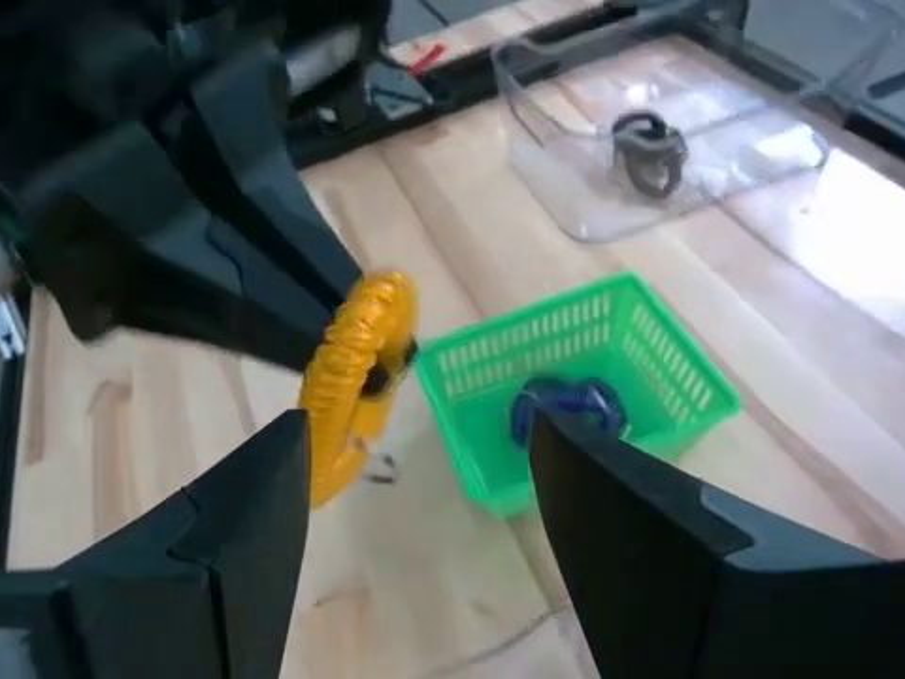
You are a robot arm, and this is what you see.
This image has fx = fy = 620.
The side of the image the orange spring keychain near (370,331) must move toward to reach the black spring keychain near (651,144) is the right.
Vertical direction in the photo, the black spring keychain near (651,144) to the orange spring keychain near (370,331): down.
the depth move for the orange spring keychain near (370,331) to reach the black spring keychain near (651,144), relative to the camera, is farther
